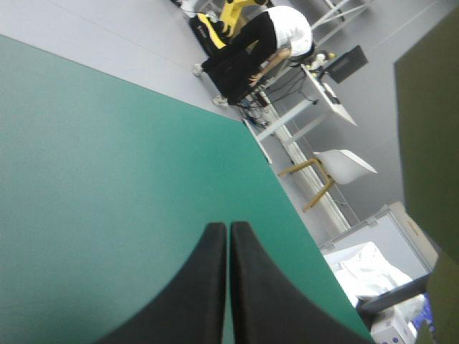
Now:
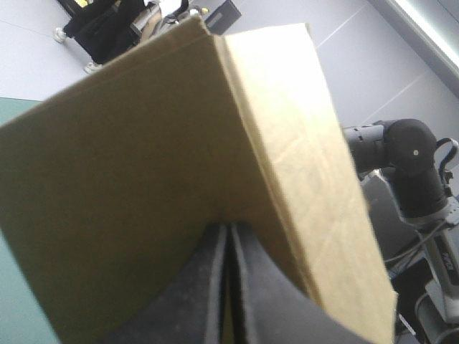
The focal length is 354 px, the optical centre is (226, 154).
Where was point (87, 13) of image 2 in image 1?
[221, 54]
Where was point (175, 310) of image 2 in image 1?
on the gripper
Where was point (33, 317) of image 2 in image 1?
hidden
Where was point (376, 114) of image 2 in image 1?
out of view
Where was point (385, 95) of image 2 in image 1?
out of view
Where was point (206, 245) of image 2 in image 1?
on the gripper
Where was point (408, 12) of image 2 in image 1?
out of view
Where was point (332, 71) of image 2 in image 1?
out of view
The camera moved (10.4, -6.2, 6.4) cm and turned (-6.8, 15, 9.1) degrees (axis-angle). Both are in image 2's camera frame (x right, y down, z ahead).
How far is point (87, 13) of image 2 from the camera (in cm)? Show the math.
Same point in image 1: (221, 54)
Lens distortion: small
Without the rotation = (221, 54) rotated by (6.8, -15, -9.1) degrees = (103, 11)
Disparity in x = 103 - 87 = 16 px
Pixels from centre = 103 - 226 = -123 px
Depth = (focal length * move right - pixels from centre * move ahead) / disparity = (354 * 10.4 - (-123) * 6.4) / 16 = (3681.6 - (-787.2)) / 16 = 4468.8 / 16 = 279.3 cm
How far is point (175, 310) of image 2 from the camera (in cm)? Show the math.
Same point in image 1: it moves with the camera, so can't triangulate
Depth ≈ 6.9 cm
